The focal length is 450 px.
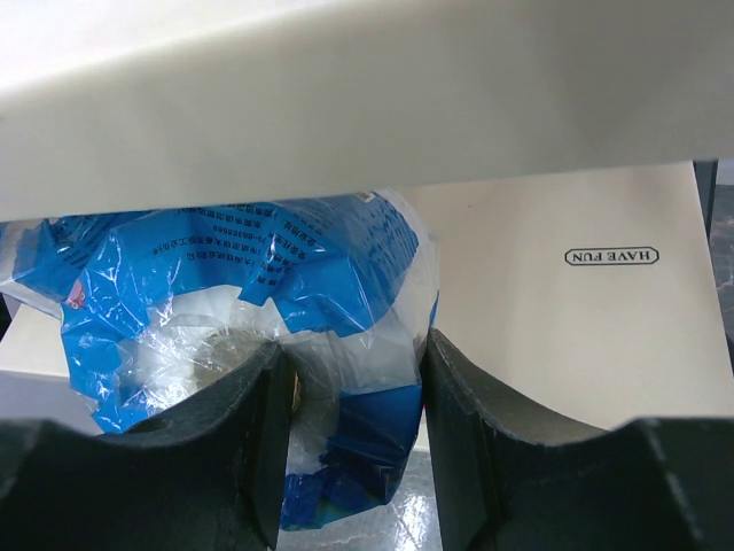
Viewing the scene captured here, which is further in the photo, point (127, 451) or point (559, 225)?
point (559, 225)

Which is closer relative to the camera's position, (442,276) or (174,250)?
(174,250)

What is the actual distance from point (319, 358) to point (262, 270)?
2.7cm

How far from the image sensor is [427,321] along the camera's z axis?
136 mm

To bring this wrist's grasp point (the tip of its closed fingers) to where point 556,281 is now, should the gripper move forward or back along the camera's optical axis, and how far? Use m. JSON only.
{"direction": "forward", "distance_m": 0.077}

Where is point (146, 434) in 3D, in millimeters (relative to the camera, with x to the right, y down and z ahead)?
(-32, 23, 65)

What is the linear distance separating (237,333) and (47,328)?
29.8 centimetres

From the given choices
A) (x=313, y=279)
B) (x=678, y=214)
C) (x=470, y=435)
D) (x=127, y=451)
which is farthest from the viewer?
(x=678, y=214)

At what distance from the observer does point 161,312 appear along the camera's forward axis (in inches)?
4.58

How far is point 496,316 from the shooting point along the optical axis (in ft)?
0.749

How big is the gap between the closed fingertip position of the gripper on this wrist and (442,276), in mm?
112

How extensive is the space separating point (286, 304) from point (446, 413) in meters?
0.046

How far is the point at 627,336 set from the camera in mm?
203

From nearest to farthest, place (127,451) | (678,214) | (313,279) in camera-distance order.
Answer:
1. (127,451)
2. (313,279)
3. (678,214)

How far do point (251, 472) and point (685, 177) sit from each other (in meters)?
0.252

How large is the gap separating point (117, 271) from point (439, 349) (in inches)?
3.52

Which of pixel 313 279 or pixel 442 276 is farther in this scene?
pixel 442 276

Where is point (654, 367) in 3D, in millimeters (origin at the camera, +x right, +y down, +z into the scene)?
(126, 40, 193)

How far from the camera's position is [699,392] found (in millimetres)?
184

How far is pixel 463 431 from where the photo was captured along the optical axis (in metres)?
0.087

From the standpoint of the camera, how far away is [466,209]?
0.265m

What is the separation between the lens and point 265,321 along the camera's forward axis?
0.114 metres

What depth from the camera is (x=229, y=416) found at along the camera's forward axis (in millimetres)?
78

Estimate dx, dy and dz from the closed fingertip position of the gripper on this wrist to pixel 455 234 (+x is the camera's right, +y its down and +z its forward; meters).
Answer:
(0.054, -0.045, 0.110)

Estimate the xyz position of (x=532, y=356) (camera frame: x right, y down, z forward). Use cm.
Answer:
(8.0, 3.8, 21.3)

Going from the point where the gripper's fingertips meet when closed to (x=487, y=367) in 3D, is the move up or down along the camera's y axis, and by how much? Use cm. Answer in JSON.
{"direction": "down", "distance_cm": 2.4}

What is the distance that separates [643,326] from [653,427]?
196 mm
